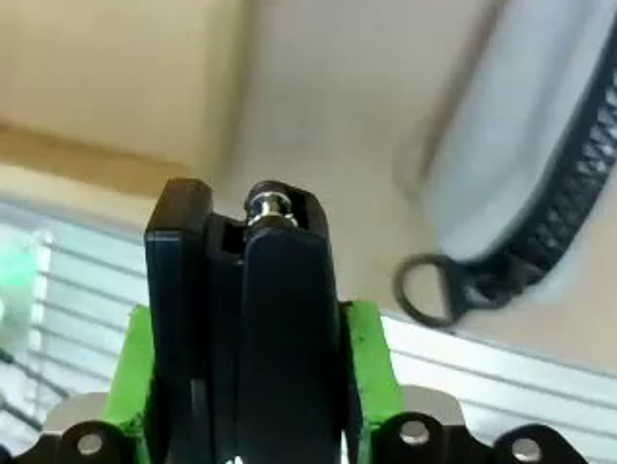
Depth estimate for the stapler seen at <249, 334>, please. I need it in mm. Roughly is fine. Estimated at 130 mm.
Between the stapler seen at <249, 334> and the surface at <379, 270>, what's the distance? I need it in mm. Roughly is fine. About 286 mm.
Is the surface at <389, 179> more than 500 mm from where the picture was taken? no
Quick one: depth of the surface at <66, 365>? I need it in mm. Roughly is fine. The camera is 637 mm from the surface at <66, 365>.
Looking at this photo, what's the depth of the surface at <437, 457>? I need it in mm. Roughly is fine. 106 mm, roughly.
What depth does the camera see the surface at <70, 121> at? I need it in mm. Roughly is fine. It's roughly 397 mm from the lens.
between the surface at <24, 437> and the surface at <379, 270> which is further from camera The surface at <24, 437> is deeper.
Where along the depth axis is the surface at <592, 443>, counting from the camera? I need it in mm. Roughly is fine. Depth: 602 mm.
